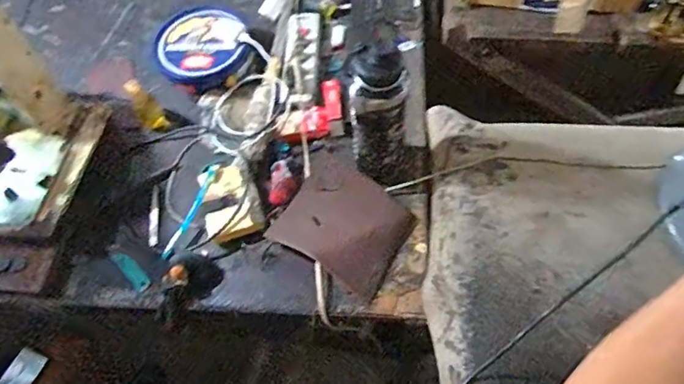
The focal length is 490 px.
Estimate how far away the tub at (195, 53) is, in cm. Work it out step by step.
Opposite edges: (153, 48), (250, 48)
Physical size ≈ 19.5 cm
Apparent size = 250 - 153 = 97 px
Distance from the camera = focal length × physical size / apparent size = 490 × 19.5 / 97 = 98.5 cm
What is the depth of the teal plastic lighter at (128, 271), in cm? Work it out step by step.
Opposite edges: (112, 252), (142, 292)
Physical size ≈ 8.5 cm
Apparent size = √((142 - 112)² + (292 - 252)²) = 50 px
Distance from the camera = focal length × physical size / apparent size = 490 × 8.5 / 50 = 83.3 cm
